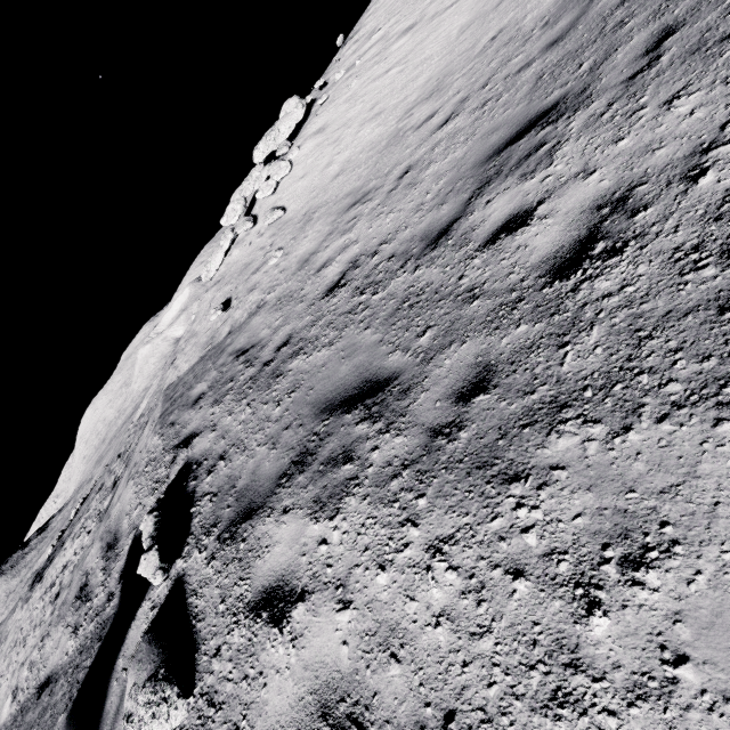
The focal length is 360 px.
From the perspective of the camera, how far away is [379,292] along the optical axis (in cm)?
522

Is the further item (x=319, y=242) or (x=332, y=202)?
(x=332, y=202)

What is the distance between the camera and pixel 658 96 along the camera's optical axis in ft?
10.7

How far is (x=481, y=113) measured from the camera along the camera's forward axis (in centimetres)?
631

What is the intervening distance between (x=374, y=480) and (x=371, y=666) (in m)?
1.15

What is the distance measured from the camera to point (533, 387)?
2482mm

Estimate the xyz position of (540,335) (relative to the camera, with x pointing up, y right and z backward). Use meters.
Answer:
(0.22, 1.31, -2.73)

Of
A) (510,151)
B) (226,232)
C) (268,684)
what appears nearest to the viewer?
(268,684)

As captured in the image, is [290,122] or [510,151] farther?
[290,122]

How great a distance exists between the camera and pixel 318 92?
17125 millimetres

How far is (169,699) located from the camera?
116 inches

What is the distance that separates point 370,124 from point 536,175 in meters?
8.55

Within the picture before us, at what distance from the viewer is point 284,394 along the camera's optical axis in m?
5.16

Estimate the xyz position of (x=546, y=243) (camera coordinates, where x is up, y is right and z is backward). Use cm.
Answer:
(109, 164, -328)

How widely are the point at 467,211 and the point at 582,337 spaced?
2.81 meters

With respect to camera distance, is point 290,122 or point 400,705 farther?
point 290,122

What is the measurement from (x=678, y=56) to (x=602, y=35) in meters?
1.92

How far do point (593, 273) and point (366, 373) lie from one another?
2290mm

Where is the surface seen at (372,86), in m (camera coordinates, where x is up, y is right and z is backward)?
(9.40, 0.25, -12.30)

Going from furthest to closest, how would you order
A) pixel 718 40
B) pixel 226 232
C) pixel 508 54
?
pixel 226 232, pixel 508 54, pixel 718 40

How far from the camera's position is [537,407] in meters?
2.36

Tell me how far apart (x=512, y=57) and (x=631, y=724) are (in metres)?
9.05

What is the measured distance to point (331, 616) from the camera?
2.49m
